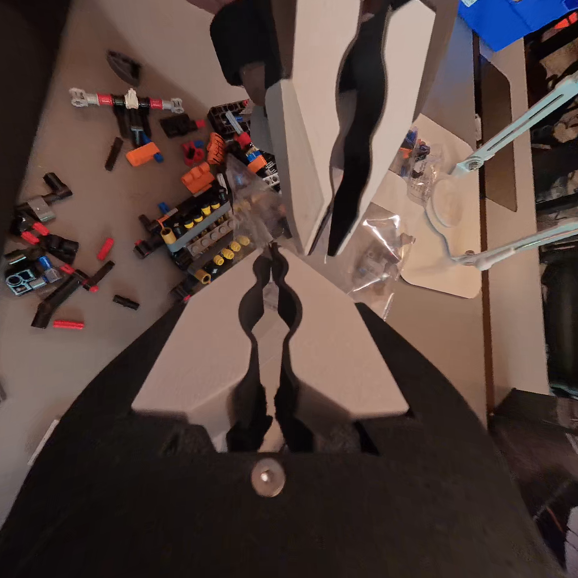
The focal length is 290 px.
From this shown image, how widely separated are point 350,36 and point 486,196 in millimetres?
452

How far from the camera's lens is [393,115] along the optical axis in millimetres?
120

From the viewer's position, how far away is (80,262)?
0.18m

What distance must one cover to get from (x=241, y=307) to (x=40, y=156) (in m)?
0.18

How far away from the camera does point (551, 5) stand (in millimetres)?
428

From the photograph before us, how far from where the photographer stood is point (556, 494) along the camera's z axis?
0.34 meters

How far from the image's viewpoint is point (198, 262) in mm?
194

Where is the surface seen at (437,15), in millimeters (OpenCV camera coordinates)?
(59, -111, 116)

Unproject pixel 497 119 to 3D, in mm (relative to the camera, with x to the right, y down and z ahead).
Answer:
(344, -284, 495)

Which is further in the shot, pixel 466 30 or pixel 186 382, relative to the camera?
pixel 466 30

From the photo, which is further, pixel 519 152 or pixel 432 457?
pixel 519 152

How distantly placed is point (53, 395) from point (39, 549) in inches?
6.58

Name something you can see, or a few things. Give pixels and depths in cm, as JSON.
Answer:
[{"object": "cross-shaped axle assembly", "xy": [127, 103], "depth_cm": 18.6}, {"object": "part-built beam assembly", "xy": [198, 229], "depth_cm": 19.4}]

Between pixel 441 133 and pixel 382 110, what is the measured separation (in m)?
0.36

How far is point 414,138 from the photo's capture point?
335mm

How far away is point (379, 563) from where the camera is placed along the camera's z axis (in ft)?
0.14

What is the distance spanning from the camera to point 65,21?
177 mm

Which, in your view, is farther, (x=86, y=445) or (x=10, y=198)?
(x=10, y=198)
